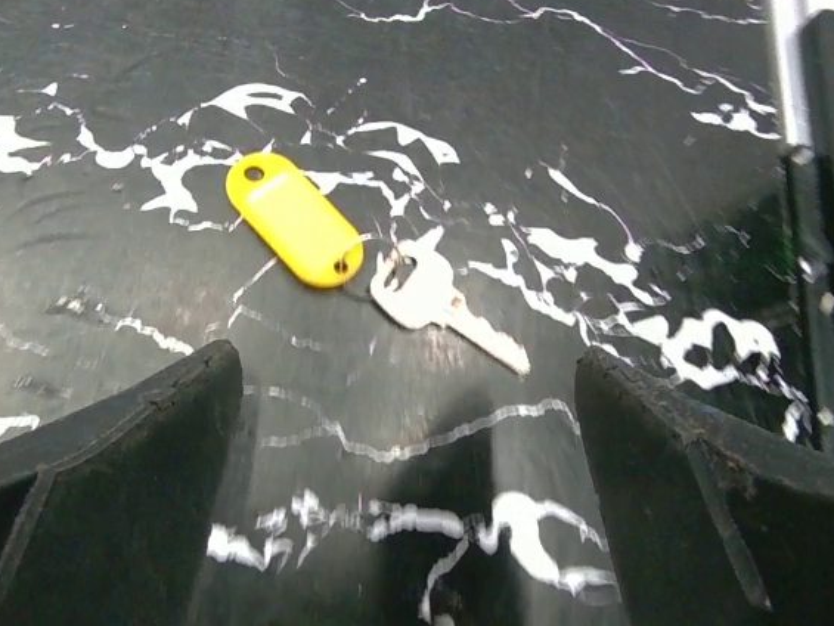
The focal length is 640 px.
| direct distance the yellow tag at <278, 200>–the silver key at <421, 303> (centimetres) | 5.2 |
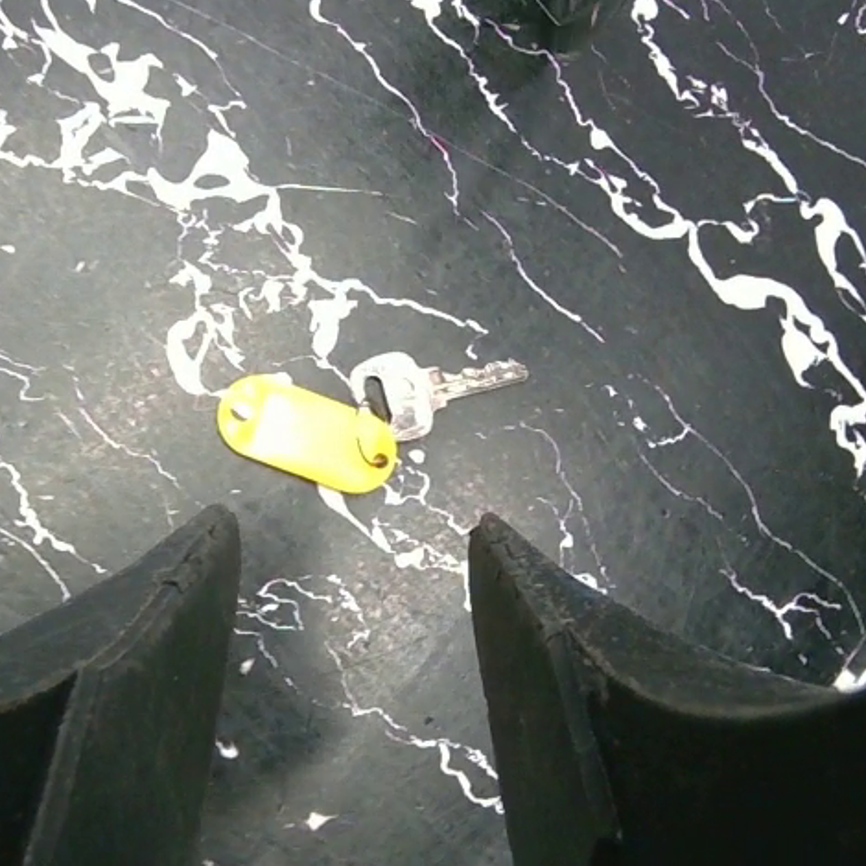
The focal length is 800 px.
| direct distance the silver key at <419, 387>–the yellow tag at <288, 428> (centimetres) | 4.0 |
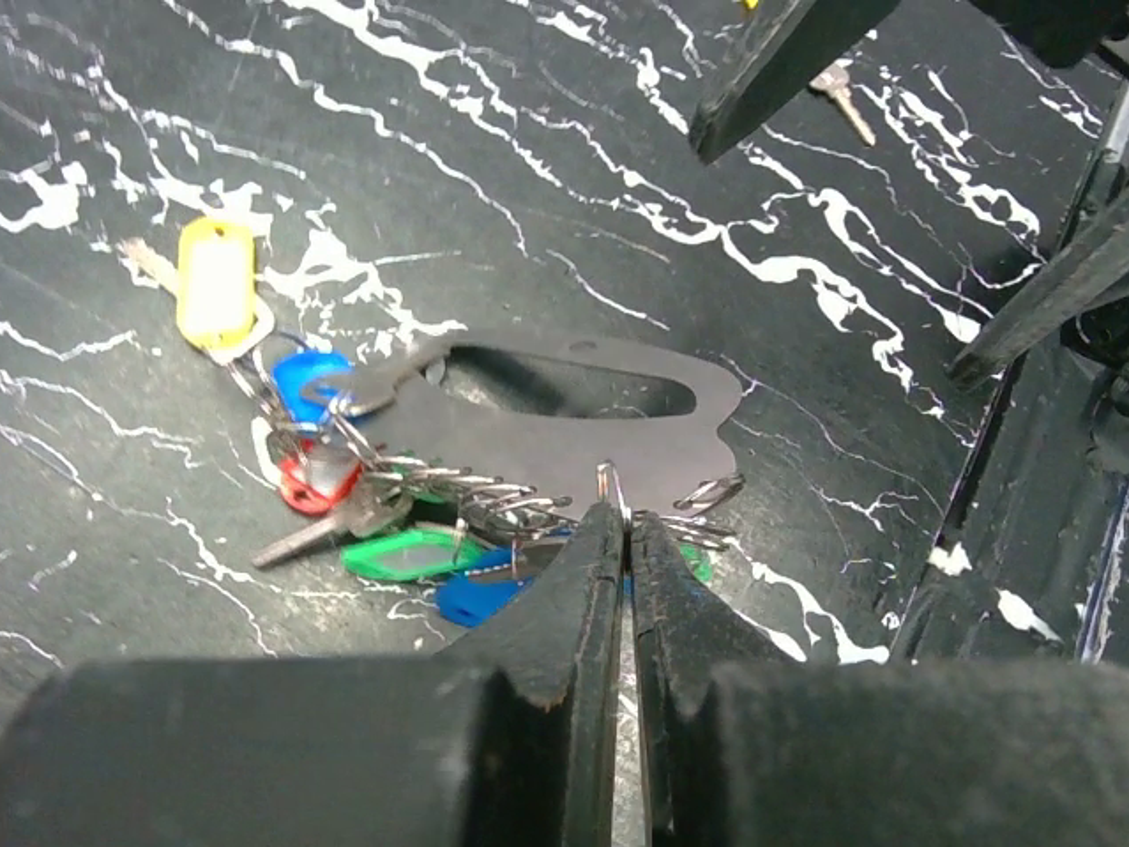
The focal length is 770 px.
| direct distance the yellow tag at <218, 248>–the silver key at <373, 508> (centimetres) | 10.5 |
